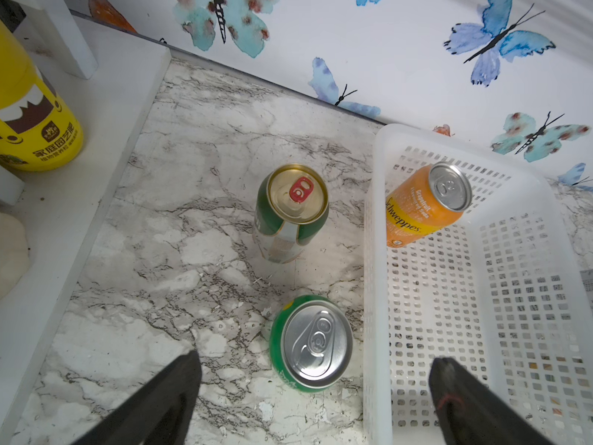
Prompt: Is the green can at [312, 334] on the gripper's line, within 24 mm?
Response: No

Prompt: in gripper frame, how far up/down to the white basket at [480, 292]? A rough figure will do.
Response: You'd move 158 mm down.

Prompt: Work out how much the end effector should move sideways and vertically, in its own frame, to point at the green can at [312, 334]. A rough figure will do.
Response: It's 2 mm left and 55 mm down.

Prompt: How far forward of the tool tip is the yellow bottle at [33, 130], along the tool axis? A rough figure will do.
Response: 160 mm more.

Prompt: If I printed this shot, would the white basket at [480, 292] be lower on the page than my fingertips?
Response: No.

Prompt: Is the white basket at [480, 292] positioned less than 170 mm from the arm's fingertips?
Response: No

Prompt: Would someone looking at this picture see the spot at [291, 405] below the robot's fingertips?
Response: Yes.

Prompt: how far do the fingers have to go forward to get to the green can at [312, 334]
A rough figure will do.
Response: That'd be 63 mm.

